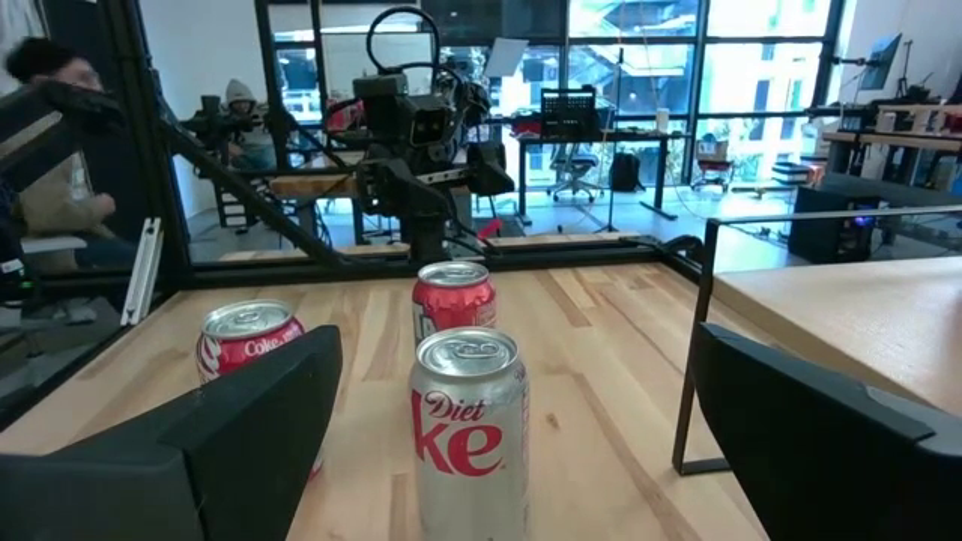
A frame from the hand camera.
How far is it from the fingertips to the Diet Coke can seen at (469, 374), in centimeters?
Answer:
Something like 13.0 cm.
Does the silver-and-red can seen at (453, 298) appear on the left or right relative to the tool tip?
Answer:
Should be left.
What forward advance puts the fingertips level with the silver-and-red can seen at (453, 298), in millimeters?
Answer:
Roughly 229 mm ahead of the tips.
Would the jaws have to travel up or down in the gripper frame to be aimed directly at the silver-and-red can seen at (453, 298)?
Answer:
You'd move down.
